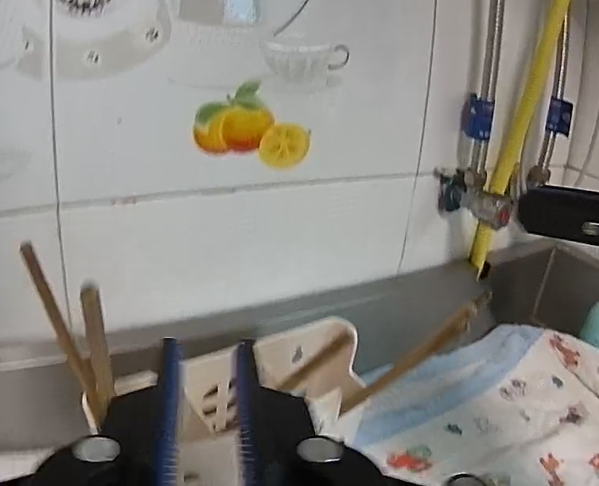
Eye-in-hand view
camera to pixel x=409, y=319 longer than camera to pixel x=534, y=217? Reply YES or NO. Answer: YES
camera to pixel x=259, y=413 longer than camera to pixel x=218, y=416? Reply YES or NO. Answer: NO
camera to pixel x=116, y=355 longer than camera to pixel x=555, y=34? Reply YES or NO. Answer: NO
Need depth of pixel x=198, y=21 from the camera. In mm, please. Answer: 309 mm
